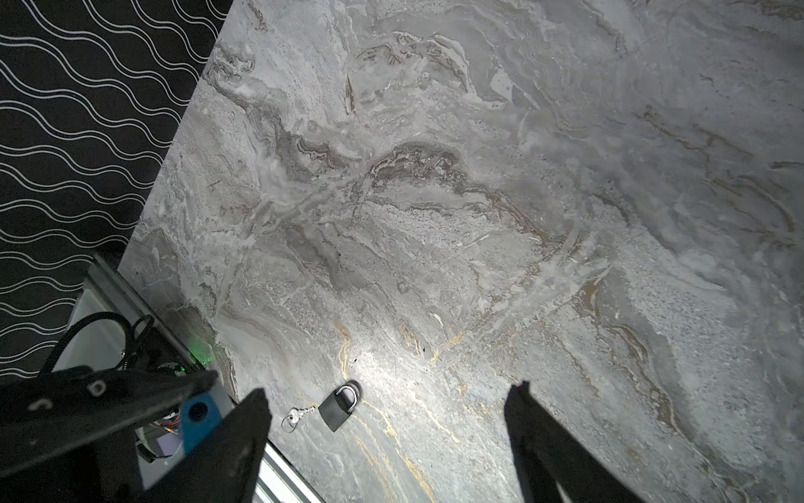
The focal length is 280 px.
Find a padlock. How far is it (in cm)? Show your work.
Position in the image: (336, 409)
Opposite edges: (324, 421), (357, 388)
Span in the image = sqrt((357 - 324)^2 + (421 - 388)^2) = 47 px
Actual span: about 5.3 cm
Depth = focal length * actual span / span in the image = 280 * 5.3 / 47 = 31.6 cm
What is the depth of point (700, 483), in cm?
22.2
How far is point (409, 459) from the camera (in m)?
0.299
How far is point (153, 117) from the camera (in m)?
0.498
